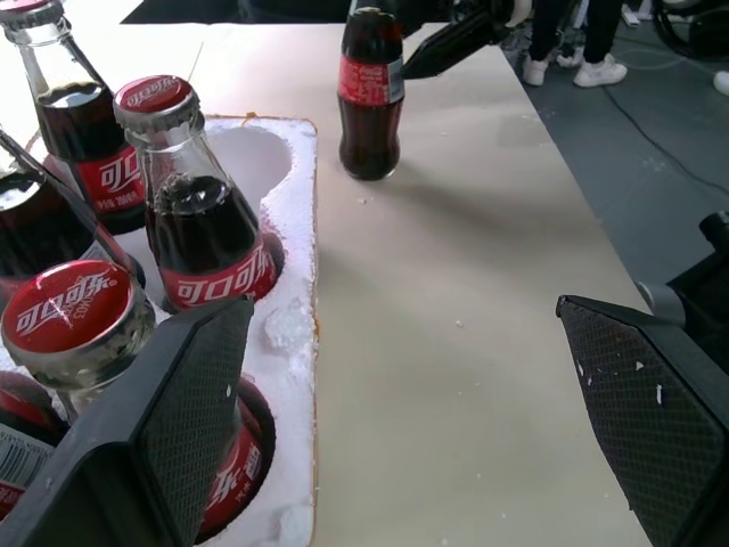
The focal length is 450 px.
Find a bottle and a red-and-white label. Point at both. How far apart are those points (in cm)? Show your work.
Bottle: pixel (92, 158), depth ≈ 23.1 cm
Red-and-white label: pixel (366, 84), depth ≈ 33.4 cm
Gap across the image ≈ 16.4 cm
Depth gap = 33.4 - 23.1 = 10.3 cm
Distance = √(gap across the image² + depth gap²) = √(16.4² + 10.3²) = 19.4 cm
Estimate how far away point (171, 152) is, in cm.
15.4
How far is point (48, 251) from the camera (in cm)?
17.7
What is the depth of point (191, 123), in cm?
15.3
